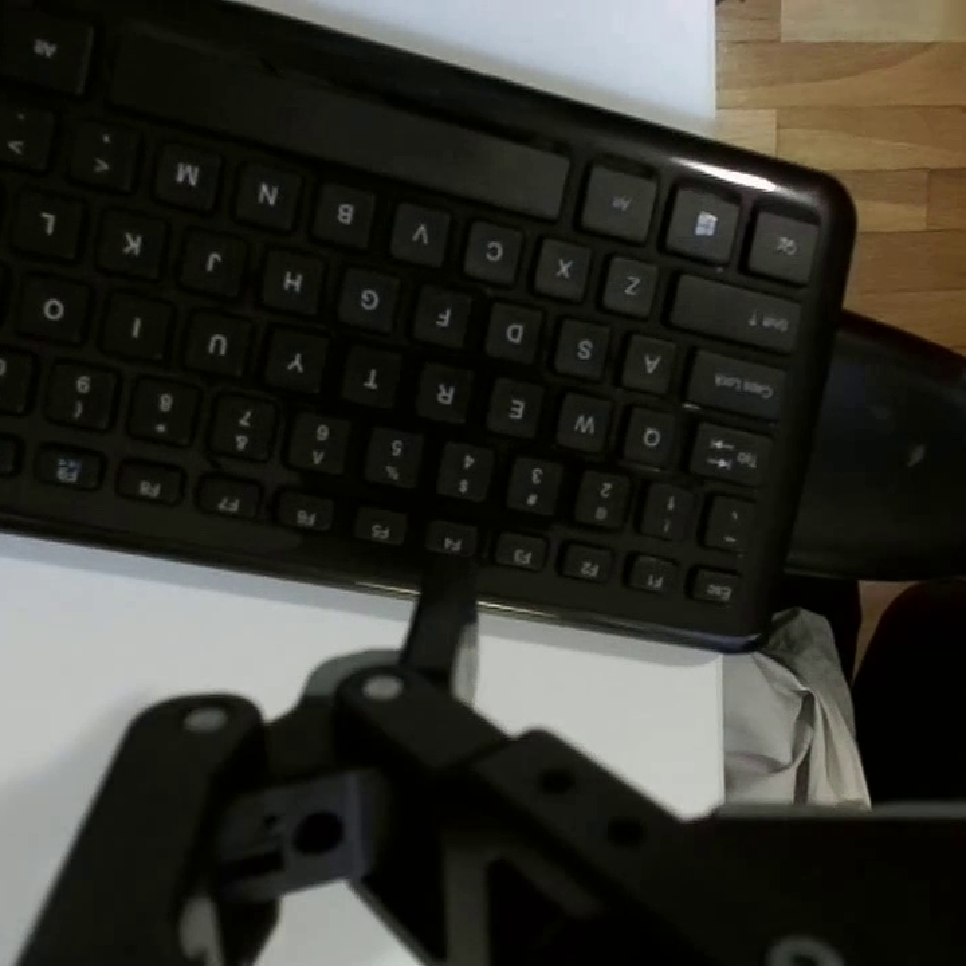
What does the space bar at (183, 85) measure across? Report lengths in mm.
approx. 17 mm
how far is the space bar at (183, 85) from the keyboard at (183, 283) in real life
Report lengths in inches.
approx. 1.8 in
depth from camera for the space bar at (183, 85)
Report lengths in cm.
approx. 23.4 cm
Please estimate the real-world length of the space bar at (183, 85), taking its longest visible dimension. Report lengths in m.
approx. 0.110 m
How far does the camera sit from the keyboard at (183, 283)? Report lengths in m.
approx. 0.239 m
